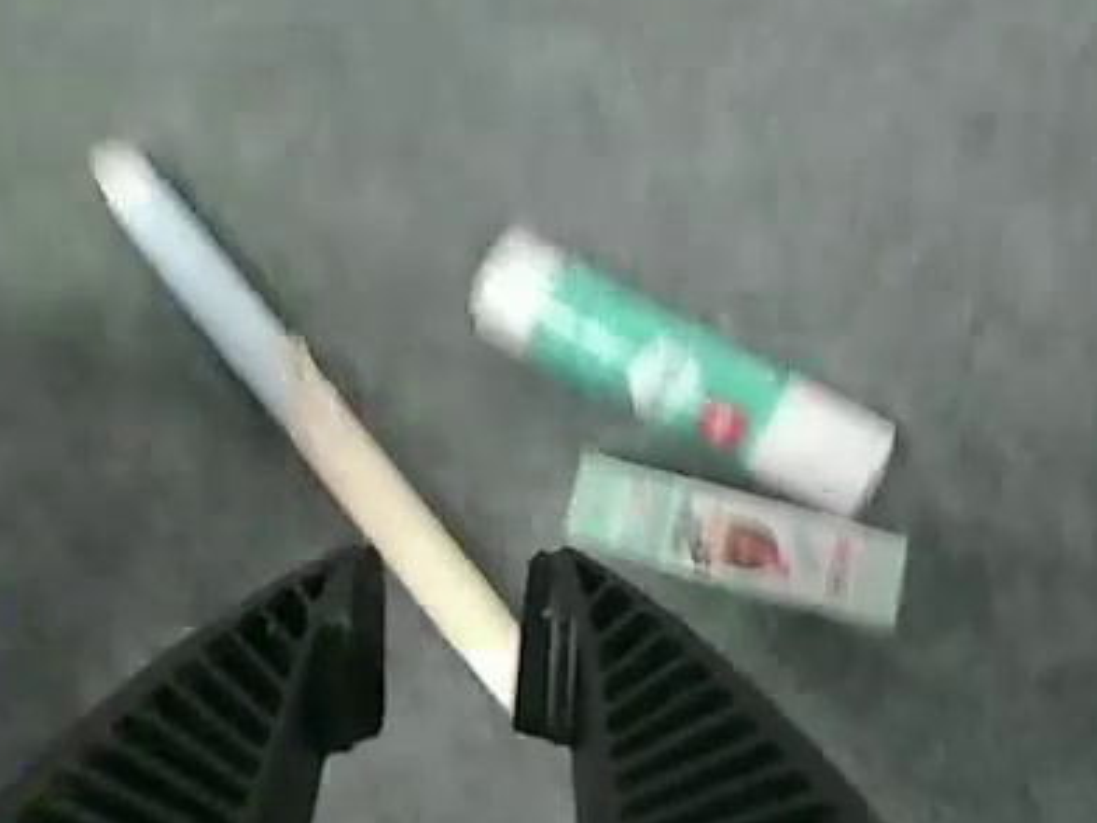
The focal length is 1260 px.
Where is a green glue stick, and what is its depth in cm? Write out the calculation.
Pixel: (675, 373)
Edge pixels: (652, 425), (704, 326)
Size in the image = √((704 − 652)² + (425 − 326)²) = 112 px
Physical size ≈ 2.1 cm
Depth = focal length × physical size ÷ size in the image = 1260 × 2.1 ÷ 112 = 23.6 cm
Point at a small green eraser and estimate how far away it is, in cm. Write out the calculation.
Pixel: (737, 538)
Edge pixels: (573, 496), (902, 586)
Size in the image = √((902 − 573)² + (586 − 496)²) = 341 px
Physical size ≈ 6.0 cm
Depth = focal length × physical size ÷ size in the image = 1260 × 6.0 ÷ 341 = 22.2 cm
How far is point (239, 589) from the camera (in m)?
0.24
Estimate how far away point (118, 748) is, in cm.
9.7
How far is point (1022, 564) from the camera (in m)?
0.24
